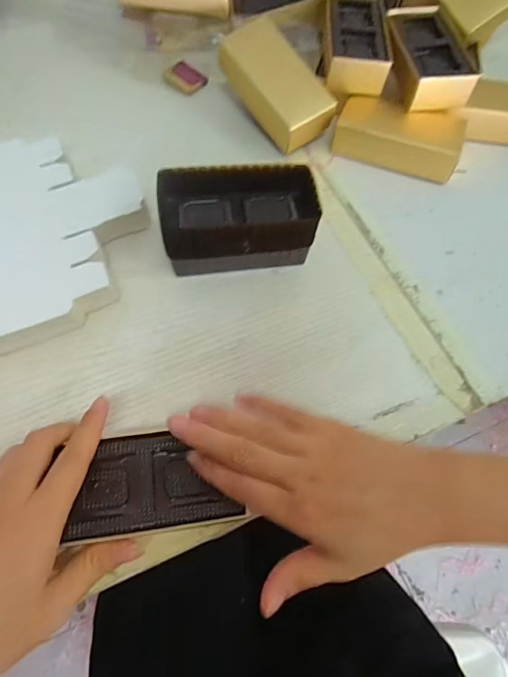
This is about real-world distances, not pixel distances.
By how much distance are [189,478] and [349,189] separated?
29.2 cm

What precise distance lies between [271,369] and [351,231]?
0.491ft

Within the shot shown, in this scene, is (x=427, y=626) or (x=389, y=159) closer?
(x=389, y=159)

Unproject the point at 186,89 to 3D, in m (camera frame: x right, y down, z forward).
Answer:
(-0.071, -0.262, 0.433)

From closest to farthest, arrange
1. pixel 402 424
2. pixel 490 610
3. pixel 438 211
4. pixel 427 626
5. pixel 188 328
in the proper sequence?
pixel 402 424 → pixel 188 328 → pixel 438 211 → pixel 427 626 → pixel 490 610

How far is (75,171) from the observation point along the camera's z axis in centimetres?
35.1

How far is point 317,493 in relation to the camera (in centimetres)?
21.8

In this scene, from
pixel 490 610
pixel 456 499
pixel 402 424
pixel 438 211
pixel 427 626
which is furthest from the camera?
pixel 490 610

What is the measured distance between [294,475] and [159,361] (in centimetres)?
13.6

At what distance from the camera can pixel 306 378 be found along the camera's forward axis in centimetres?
30.0

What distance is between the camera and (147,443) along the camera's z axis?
248 millimetres

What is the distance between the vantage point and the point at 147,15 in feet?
1.56

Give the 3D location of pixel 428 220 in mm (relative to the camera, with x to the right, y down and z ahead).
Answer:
(157, -106, 370)

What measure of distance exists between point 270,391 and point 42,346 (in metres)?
0.17

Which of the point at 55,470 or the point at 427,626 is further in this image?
the point at 427,626

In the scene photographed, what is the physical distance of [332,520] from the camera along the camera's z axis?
0.702 feet

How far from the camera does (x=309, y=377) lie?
0.30 meters

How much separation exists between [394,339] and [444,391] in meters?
0.05

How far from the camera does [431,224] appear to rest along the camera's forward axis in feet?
1.21

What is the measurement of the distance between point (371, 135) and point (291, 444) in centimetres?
30.6

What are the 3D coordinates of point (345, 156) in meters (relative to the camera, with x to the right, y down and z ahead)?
(0.089, -0.177, 0.400)

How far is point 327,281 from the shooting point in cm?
33.5
